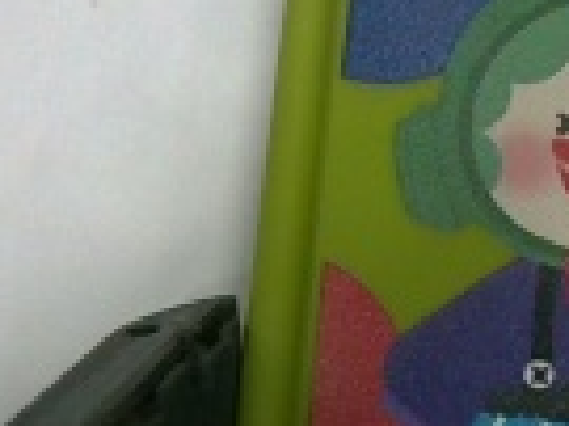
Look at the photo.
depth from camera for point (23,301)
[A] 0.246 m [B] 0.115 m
B
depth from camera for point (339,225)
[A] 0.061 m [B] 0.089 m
B
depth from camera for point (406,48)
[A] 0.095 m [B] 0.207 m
A
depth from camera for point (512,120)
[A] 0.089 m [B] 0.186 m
A
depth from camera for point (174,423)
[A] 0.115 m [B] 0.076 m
B
